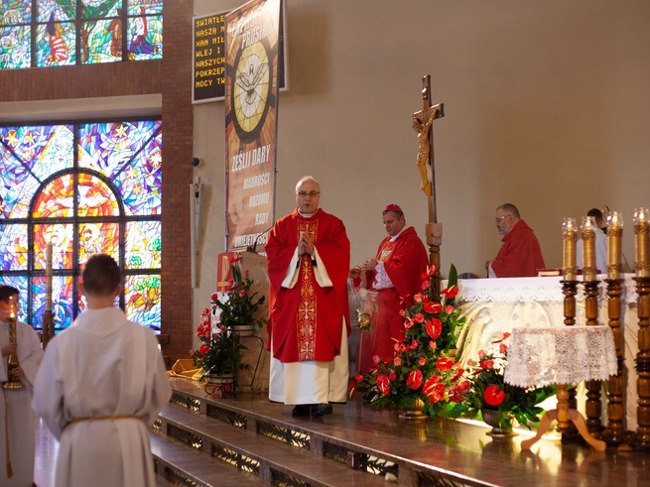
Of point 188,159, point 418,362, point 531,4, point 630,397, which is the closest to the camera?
point 630,397

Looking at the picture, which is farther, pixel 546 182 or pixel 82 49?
pixel 82 49

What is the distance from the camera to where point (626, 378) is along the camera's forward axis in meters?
5.10

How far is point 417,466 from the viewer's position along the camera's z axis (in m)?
4.47

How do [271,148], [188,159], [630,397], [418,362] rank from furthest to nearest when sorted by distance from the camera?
[188,159] → [271,148] → [418,362] → [630,397]

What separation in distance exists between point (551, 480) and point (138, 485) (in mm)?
1869

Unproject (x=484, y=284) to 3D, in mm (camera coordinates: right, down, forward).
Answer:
(1136, 289, 6181)

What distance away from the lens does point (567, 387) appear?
499 cm

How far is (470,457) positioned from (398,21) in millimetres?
7695

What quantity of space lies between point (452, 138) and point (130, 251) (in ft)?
17.8

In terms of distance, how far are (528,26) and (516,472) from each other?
24.2 ft

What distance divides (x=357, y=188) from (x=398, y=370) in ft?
15.9

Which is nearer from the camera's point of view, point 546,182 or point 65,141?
point 546,182

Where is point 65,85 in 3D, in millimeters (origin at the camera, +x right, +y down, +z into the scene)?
(-3950, -2397, 13135)

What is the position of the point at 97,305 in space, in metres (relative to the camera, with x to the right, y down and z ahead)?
(-0.89, 0.25, 3.39)

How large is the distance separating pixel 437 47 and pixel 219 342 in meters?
4.99

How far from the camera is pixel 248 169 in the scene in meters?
9.37

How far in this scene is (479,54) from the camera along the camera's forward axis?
10612 millimetres

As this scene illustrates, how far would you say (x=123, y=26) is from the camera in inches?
534

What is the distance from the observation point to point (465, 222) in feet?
34.3

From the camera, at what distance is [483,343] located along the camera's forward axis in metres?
6.15

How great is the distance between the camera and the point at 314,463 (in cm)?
531

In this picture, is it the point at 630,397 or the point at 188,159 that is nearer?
the point at 630,397
